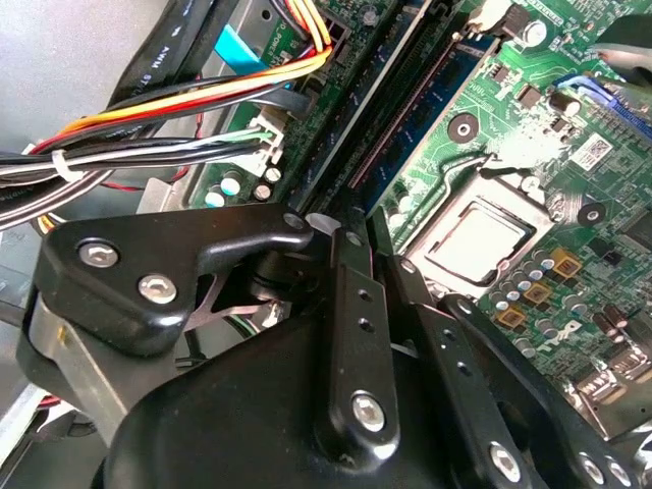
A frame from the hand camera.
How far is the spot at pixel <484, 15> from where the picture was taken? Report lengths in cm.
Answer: 12.2 cm.
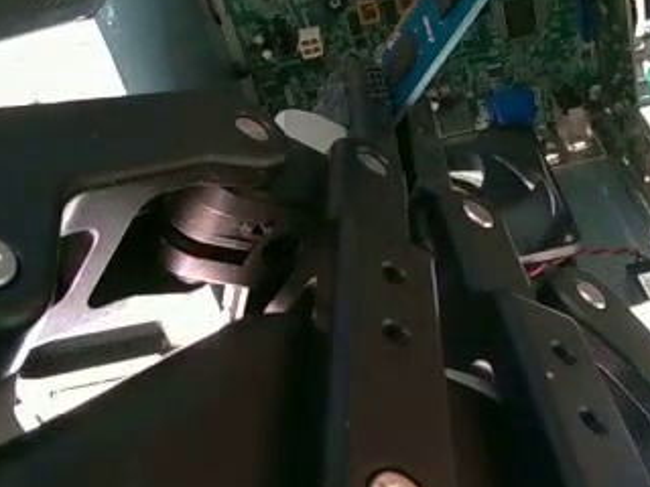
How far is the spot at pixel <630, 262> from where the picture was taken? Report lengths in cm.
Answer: 29.1 cm.
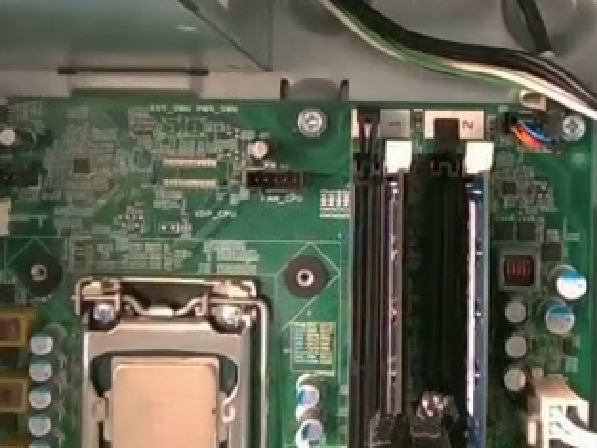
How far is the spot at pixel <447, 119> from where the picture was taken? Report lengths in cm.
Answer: 20.1 cm.
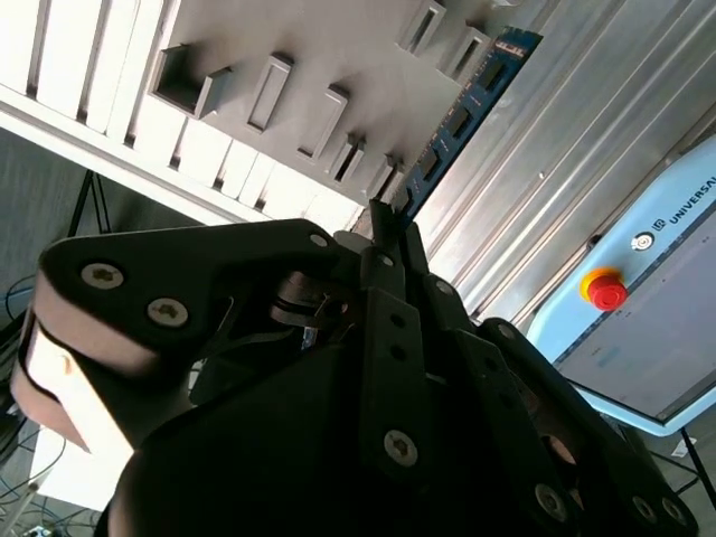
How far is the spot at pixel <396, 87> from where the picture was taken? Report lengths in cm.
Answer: 33.6 cm.
